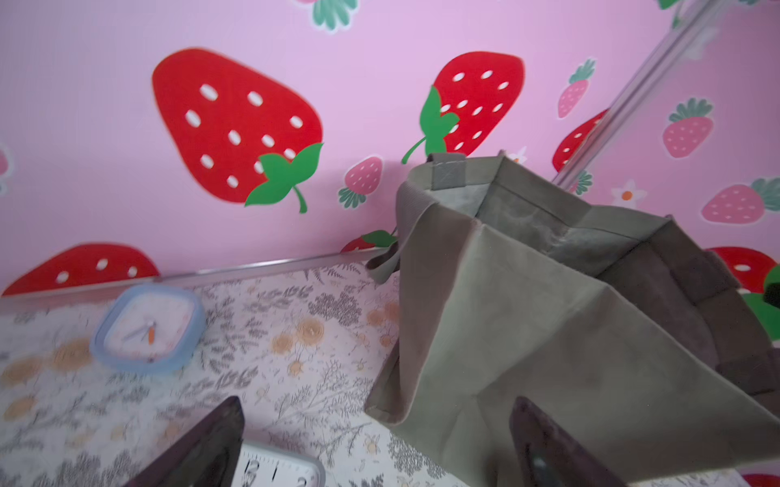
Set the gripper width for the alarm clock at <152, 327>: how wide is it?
4.0 inches
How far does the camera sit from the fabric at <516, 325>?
9.0 inches
